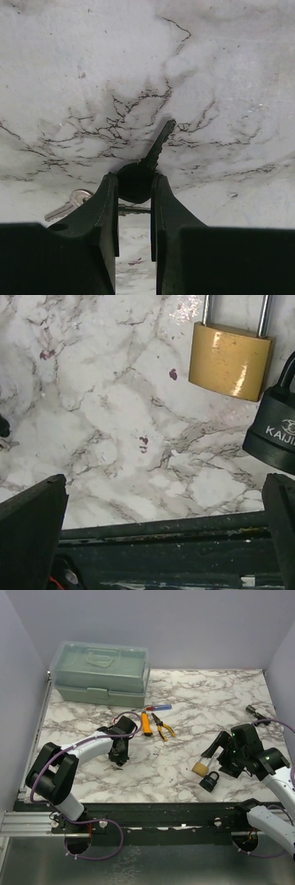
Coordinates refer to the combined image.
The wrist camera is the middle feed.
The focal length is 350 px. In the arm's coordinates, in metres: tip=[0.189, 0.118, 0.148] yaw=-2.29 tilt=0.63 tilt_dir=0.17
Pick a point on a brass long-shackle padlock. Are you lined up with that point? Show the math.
Brass long-shackle padlock: pixel (233, 360)
Going straight down, the gripper lands at: (257, 394)
Error right in the image ≈ -0.018 m
Error up in the image ≈ 0.022 m
Image right, in the arm's axes = (cos(yaw), sin(yaw)) = (cos(-2.29), sin(-2.29)) = (-0.659, -0.752)
Image up, in the arm's axes = (-sin(yaw), cos(yaw)) = (0.752, -0.659)
Move = error right × image right + error up × image up = -0.018 × (-0.659, -0.752) + 0.022 × (0.752, -0.659) = (0.028, -0.001) m
Target = tip + move = (0.189, 0.118) + (0.028, -0.001) = (0.217, 0.117) m
Distance to move = √(0.028² + (-0.001)²) = 0.028 m
Lined up (within 0.02 m)? 0.028 ≥ 0.02, so no
